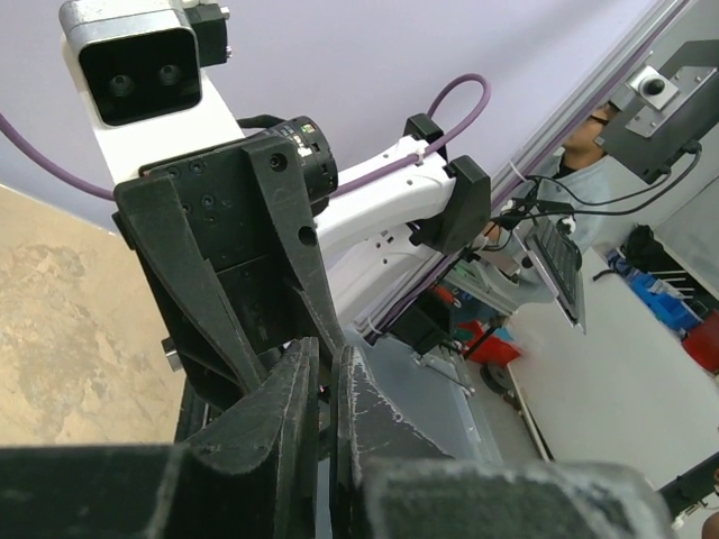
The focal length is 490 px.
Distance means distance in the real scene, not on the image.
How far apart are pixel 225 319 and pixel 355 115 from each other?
590mm

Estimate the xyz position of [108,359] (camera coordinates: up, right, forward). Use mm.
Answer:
(-109, -302, 575)

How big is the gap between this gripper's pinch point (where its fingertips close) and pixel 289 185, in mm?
83

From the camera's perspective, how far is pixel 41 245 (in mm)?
633

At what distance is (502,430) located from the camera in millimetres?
2697

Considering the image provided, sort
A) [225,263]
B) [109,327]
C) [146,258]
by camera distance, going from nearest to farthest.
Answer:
1. [146,258]
2. [225,263]
3. [109,327]

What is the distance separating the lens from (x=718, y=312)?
7.810ft

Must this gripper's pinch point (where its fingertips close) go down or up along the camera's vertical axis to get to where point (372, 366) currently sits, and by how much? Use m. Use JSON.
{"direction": "down", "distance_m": 0.155}

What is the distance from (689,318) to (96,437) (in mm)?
2839

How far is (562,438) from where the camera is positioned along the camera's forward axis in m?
2.652

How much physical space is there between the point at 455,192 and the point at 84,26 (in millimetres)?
327

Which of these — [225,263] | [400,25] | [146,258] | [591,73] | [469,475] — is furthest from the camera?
[591,73]

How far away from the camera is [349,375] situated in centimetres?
10.9

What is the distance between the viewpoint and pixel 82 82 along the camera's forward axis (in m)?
0.176

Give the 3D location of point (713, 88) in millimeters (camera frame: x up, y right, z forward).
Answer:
(235, 459, 628)

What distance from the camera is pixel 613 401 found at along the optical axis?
251.4 cm

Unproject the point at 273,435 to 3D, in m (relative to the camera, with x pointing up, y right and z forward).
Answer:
(-0.027, -0.014, 0.077)

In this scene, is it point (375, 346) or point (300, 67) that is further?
point (375, 346)

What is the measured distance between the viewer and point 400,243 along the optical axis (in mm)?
494

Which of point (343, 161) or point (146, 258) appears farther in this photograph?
point (343, 161)

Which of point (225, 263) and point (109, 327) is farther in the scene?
point (109, 327)

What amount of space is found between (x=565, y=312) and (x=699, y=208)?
8.515 ft

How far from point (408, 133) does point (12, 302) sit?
0.485 m

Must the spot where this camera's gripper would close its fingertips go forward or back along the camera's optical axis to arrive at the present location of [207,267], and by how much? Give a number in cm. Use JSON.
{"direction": "forward", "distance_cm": 3.7}

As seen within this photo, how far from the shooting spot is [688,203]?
2795 millimetres

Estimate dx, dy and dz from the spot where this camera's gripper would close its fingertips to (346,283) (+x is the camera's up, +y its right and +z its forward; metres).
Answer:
(0.010, -0.005, 0.371)

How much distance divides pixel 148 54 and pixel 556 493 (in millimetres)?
195
